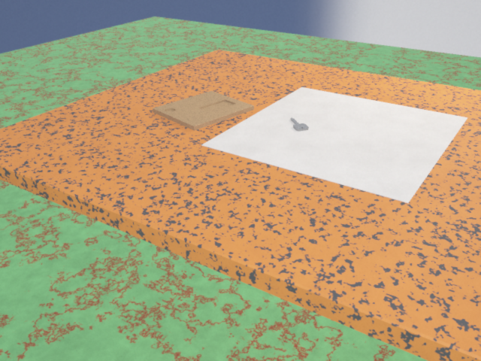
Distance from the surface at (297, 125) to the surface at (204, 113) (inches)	7.0
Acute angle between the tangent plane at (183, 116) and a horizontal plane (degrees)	1
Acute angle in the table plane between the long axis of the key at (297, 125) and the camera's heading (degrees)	16
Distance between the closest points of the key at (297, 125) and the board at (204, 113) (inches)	3.4
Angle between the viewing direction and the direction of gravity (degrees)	61
